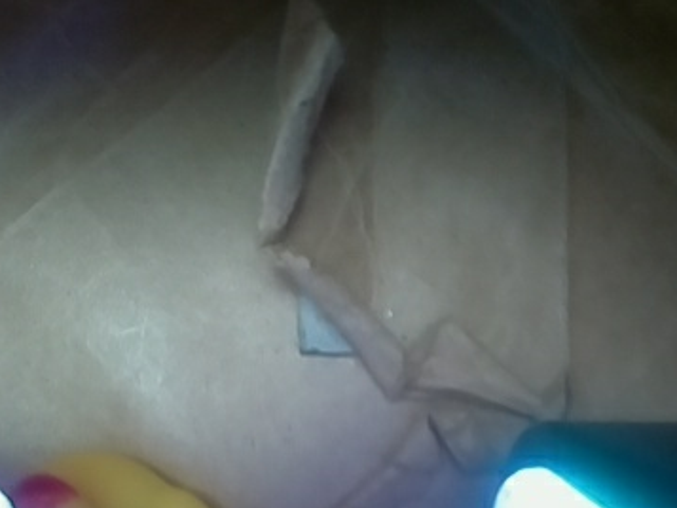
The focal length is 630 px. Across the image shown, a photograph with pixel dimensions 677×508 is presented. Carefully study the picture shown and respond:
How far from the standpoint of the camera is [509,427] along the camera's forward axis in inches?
3.54

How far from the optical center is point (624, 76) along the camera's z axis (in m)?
0.099

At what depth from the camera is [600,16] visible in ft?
0.321

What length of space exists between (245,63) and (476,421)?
0.065m

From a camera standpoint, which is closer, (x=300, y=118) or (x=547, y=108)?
(x=300, y=118)

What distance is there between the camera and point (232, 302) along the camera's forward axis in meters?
0.092

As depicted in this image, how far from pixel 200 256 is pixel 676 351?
7.0 cm

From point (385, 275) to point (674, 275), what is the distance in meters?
0.042

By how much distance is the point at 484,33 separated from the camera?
10.3 cm

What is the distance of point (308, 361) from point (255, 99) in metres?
0.042

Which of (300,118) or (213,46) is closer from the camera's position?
(300,118)

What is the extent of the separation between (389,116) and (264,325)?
0.037 meters

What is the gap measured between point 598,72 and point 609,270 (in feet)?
0.098

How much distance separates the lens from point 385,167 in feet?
0.319

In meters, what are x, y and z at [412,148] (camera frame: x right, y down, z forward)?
(0.011, -0.016, 0.098)

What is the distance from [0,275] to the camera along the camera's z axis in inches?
3.50

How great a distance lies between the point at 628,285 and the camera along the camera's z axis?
9.6cm

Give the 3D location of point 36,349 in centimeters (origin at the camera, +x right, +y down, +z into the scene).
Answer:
(-4.4, 1.4, 8.7)

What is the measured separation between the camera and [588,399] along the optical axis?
9.2cm

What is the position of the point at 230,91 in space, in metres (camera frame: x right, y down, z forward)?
(-0.017, -0.026, 0.100)
